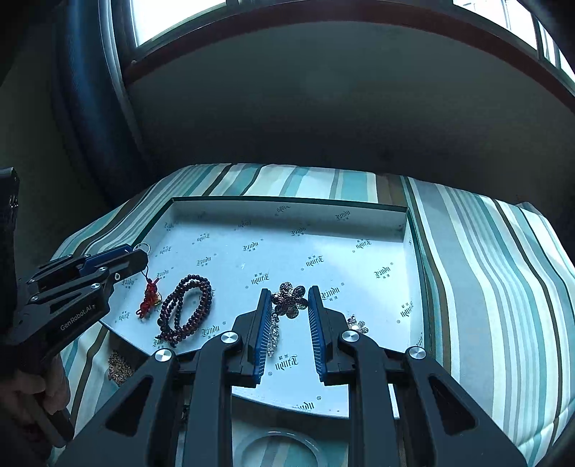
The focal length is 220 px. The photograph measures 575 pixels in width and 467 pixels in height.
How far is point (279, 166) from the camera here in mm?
411

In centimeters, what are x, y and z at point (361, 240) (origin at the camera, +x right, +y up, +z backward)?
(8.2, 0.1, -24.2)

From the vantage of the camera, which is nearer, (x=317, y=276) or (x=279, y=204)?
(x=317, y=276)

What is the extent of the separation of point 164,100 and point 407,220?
81.0cm

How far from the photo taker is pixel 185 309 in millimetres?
203

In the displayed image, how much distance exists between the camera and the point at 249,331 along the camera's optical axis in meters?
0.084

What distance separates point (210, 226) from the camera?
11.44 inches

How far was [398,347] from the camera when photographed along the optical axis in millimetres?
154

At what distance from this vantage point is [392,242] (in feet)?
0.765

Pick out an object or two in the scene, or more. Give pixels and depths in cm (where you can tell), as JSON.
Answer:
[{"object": "red knot charm", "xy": [149, 298], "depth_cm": 20.1}, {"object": "bead bracelet", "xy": [187, 309]}, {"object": "dark flower brooch", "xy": [289, 296], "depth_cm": 12.0}, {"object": "pale jade bangle", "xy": [280, 449]}]

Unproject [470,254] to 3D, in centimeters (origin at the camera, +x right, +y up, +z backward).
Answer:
(24.3, -1.9, -22.1)

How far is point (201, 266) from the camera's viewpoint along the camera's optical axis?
0.244m

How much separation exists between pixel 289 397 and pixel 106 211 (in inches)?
35.64

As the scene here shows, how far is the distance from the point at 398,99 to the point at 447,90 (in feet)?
0.487

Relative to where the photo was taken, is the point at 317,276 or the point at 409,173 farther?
the point at 409,173

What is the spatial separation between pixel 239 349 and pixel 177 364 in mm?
25

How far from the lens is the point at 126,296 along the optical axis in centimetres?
21.9

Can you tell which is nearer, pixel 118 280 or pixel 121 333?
pixel 118 280
